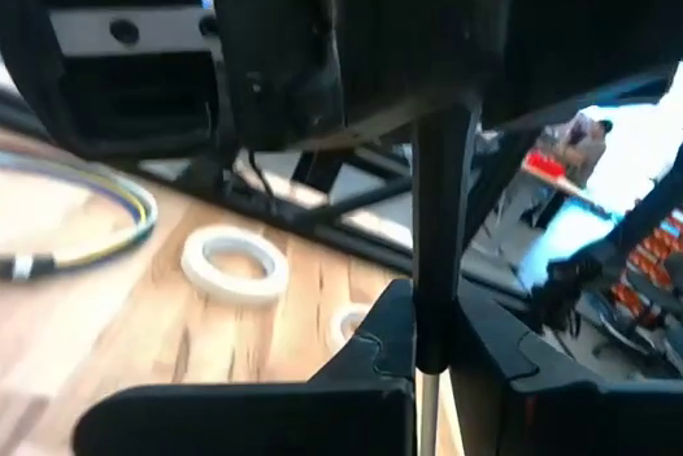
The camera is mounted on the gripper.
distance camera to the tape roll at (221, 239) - 48.3 centimetres.
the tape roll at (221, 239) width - 11.3 centimetres.
